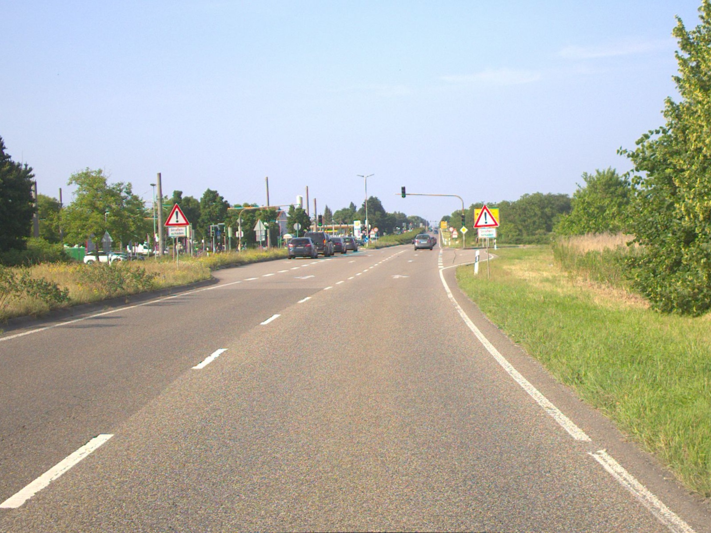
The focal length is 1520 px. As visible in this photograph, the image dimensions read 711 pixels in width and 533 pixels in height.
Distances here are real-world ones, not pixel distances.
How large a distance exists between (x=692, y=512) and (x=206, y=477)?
2.99 meters

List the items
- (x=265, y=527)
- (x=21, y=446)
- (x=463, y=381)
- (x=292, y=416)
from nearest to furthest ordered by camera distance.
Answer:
(x=265, y=527)
(x=21, y=446)
(x=292, y=416)
(x=463, y=381)

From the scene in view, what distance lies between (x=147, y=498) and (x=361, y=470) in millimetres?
1622

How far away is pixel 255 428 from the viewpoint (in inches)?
467

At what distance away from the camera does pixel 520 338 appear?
869 inches

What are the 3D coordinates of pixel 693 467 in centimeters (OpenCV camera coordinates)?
(214, 126, 959)

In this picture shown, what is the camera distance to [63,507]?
8.45 m

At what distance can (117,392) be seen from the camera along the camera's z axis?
47.7ft

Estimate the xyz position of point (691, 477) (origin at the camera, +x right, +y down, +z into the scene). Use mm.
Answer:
(2065, 1293, 9340)

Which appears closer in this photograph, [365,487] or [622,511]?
[622,511]

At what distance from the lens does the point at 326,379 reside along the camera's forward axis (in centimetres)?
1575

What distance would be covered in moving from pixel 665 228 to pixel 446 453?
19.8 metres

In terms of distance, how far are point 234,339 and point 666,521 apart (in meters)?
14.2

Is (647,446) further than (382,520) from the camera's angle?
Yes

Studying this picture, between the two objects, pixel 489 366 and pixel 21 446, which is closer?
pixel 21 446

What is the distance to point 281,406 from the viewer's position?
13411mm

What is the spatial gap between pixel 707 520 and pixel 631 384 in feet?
17.2

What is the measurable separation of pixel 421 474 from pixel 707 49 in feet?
66.2

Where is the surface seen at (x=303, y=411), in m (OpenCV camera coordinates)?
(-0.44, 1.23, 12.99)

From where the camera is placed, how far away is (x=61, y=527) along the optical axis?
788cm

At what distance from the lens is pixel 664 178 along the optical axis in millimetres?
30109

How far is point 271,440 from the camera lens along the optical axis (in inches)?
441

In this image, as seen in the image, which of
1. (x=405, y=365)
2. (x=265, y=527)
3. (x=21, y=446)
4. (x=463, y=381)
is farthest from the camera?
(x=405, y=365)
